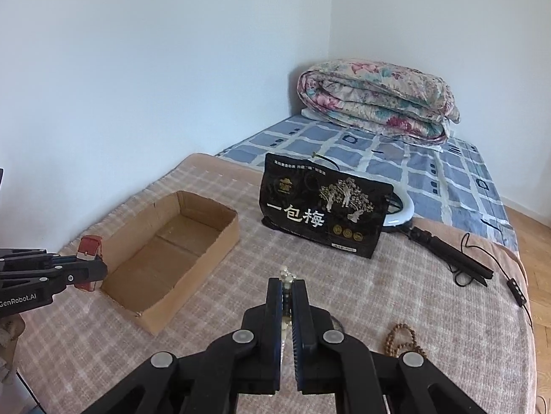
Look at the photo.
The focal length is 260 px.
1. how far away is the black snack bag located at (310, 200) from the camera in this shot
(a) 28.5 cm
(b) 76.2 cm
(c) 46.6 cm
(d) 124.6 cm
c
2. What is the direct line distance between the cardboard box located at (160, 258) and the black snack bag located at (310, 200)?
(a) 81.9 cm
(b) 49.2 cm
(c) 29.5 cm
c
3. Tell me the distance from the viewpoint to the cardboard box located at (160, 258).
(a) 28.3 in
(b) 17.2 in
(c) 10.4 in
b
